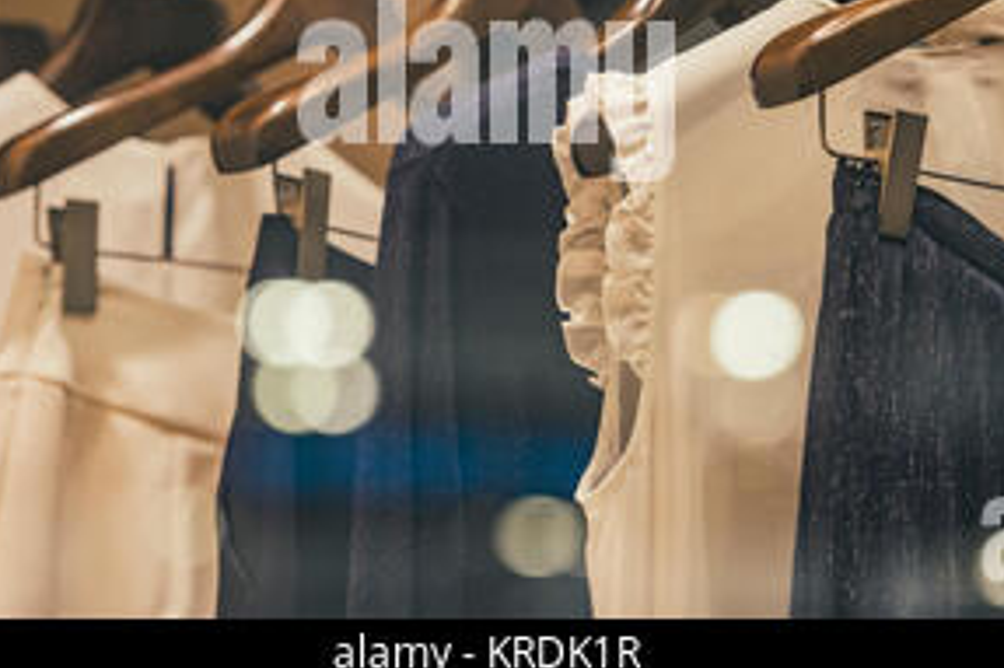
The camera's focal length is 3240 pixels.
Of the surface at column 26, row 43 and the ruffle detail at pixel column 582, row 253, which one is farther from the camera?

surface at column 26, row 43

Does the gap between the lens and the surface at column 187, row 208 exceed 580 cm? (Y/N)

N

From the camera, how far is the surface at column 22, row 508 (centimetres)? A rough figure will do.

280

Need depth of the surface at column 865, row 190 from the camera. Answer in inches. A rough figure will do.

94

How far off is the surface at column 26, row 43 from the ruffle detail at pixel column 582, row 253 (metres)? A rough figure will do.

0.98

